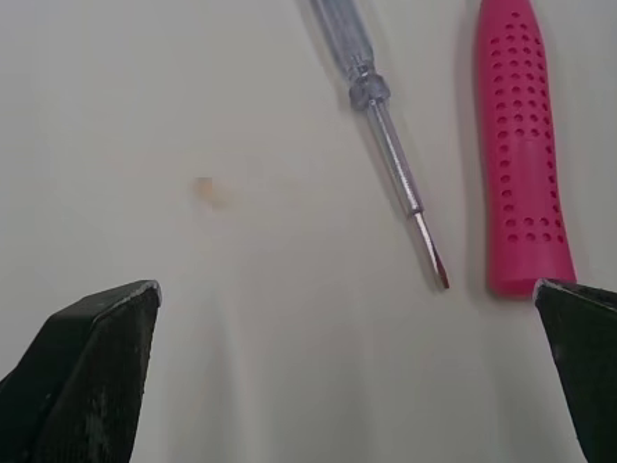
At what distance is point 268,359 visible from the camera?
0.495 feet

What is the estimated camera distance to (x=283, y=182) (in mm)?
167

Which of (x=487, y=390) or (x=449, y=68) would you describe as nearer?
(x=487, y=390)

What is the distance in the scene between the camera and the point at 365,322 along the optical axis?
6.12 inches

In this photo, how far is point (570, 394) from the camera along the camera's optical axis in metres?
0.090

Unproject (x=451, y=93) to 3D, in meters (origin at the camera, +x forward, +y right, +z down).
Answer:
(0.178, 0.046, -0.044)

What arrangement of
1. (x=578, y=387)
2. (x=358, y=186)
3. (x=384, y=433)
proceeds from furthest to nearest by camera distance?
(x=358, y=186), (x=384, y=433), (x=578, y=387)

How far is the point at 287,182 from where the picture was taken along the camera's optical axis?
16.7 centimetres

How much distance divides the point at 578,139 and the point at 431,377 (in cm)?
9.2

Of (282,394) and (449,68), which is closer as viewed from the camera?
(282,394)

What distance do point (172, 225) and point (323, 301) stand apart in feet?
0.163

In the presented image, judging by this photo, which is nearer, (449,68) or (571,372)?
(571,372)

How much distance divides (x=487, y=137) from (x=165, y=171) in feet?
0.323

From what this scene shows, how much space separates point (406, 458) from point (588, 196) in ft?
0.322

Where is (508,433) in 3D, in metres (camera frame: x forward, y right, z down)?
(0.148, 0.055, 0.055)

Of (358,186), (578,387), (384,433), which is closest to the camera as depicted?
(578,387)

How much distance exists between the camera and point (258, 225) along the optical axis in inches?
6.39

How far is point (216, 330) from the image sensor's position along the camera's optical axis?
0.152 meters

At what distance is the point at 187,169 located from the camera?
0.166 metres

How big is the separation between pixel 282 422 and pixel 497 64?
0.412 feet

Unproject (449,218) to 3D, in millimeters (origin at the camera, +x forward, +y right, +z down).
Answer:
(166, 43, -4)

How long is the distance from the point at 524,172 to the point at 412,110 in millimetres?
41

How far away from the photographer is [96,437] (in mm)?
69
